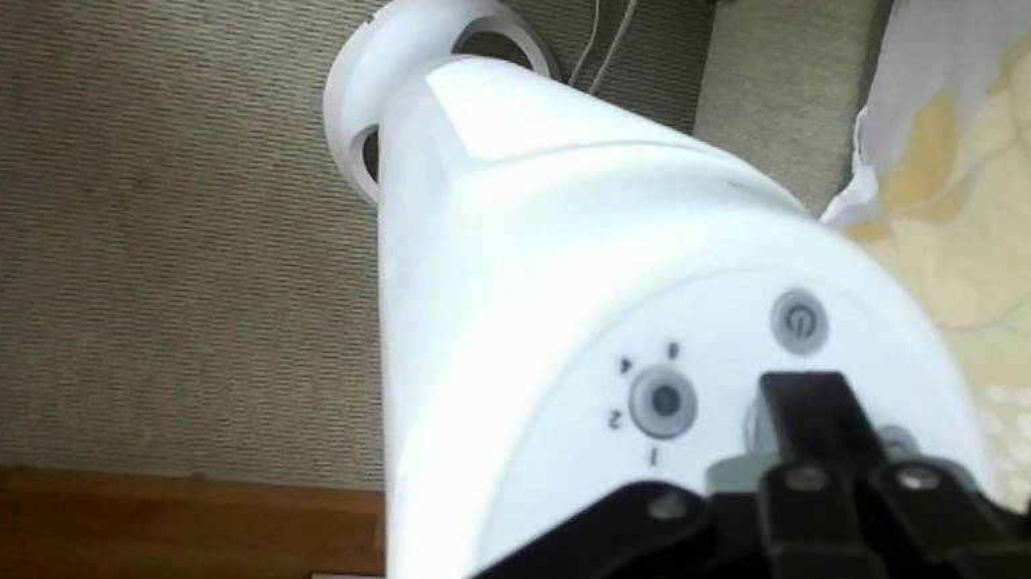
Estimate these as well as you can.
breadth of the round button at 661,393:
1.2 centimeters
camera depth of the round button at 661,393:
17.1 centimeters
